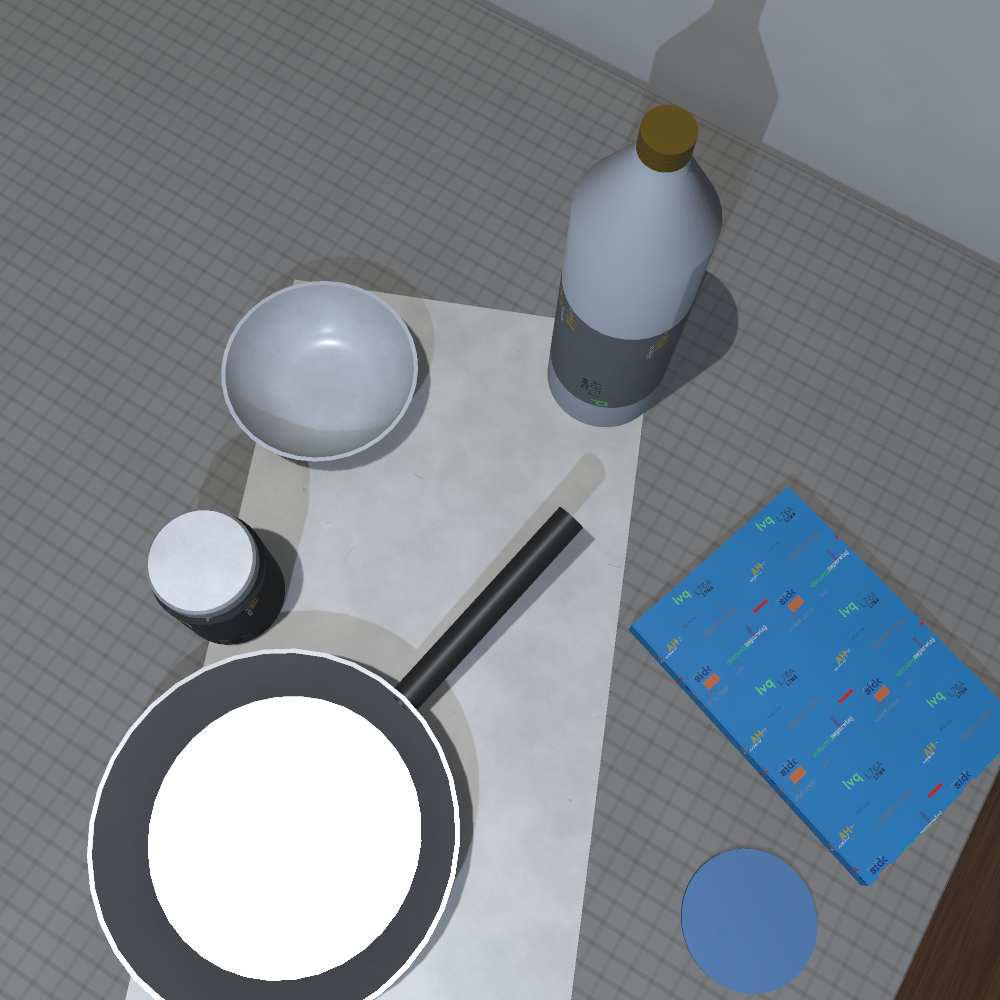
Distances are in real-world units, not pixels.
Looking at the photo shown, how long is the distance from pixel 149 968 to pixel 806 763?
45.2 cm

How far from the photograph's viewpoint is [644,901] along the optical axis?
0.749 metres

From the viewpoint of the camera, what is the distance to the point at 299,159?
916 millimetres

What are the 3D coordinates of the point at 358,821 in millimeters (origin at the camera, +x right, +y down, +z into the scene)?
(-97, 221, 756)

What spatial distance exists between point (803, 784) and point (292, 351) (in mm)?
493

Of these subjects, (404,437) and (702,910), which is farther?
(404,437)

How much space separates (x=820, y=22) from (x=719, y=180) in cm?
14.9

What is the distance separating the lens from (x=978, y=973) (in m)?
1.012

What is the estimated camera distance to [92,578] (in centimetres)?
80.8

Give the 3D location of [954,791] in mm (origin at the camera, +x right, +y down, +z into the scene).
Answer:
(312, 200, 756)

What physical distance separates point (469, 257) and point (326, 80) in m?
0.209

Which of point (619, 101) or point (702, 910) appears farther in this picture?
point (619, 101)

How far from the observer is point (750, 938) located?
0.739 metres

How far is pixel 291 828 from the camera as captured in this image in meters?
0.754

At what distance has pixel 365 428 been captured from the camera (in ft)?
2.739

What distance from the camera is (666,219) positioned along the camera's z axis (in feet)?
1.971

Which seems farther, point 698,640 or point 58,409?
point 58,409
